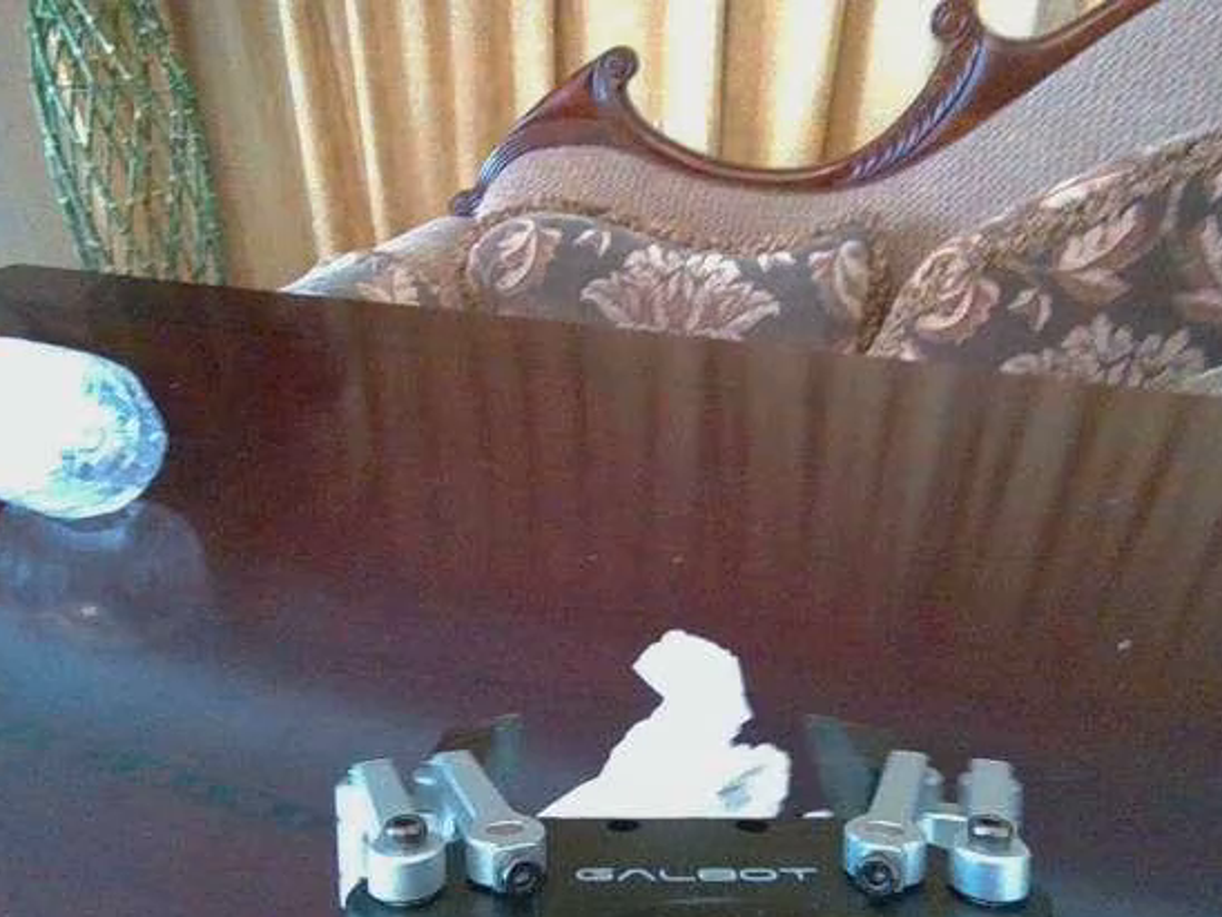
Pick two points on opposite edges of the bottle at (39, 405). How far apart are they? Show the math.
True size ≈ 6.3 cm
Edge pixels: (19, 507), (52, 345)
Size in the image = √((52 - 19)² + (507 - 345)²) = 165 px
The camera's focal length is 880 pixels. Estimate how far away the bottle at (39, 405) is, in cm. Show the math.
Distance from the camera = focal length × true size / size in the image = 880 × 6.3 / 165 = 33.6 cm
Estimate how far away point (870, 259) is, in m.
1.41
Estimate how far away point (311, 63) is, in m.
2.23
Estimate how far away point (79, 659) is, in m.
0.27
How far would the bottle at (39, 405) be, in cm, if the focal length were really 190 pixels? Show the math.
Distance from the camera = focal length × true size / size in the image = 190 × 6.3 / 165 = 7.3 cm
